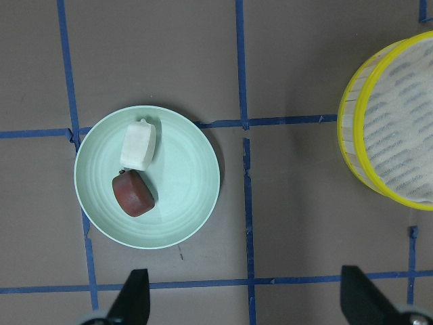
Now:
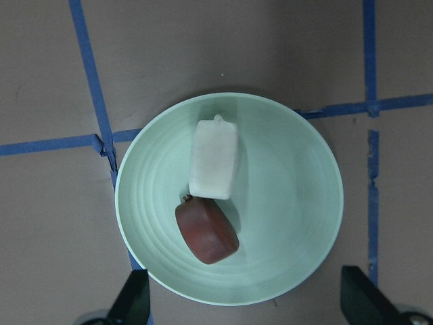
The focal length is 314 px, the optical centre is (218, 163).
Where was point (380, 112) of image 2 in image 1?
[249, 126]
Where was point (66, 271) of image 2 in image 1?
[37, 223]
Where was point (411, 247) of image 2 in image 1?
[275, 221]
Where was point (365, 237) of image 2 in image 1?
[244, 211]
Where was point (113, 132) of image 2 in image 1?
[80, 127]
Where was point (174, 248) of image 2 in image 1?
[112, 209]
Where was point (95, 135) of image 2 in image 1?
[68, 128]
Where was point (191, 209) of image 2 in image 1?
[122, 178]
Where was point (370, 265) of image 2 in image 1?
[247, 231]
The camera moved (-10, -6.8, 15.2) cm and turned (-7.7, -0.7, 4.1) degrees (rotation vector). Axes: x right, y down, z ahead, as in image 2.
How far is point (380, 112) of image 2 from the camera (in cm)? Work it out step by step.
Match in image 1: (249, 126)
Lens distortion: small
With the camera's turn undone = (249, 126) rotated by (7.7, 0.7, -4.1) degrees = (249, 80)
Disparity in x = 249 - 380 = -131 px
Pixels from centre = 249 - 218 = 31 px
Depth = (focal length · move right - pixels from centre · move ahead) / disparity = (314 · (-10) - 31 · 15.2) / (-131) = (-3140 - 471.2) / (-131) = -3611.2 / (-131) = 27.6 cm
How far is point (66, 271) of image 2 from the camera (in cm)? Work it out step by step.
Match in image 1: (37, 223)
Lens distortion: small
With the camera's turn undone = (37, 223) rotated by (7.7, 0.7, -4.1) degrees = (49, 192)
Disparity in y = 192 - 271 = -79 px
Pixels from centre = 192 - 163 = 29 px
Depth = (focal length · move down - pixels from centre · move ahead) / disparity = (314 · (-6.8) - 29 · 15.2) / (-79) = (-2135.2 - 440.8) / (-79) = -2576 / (-79) = 32.6 cm
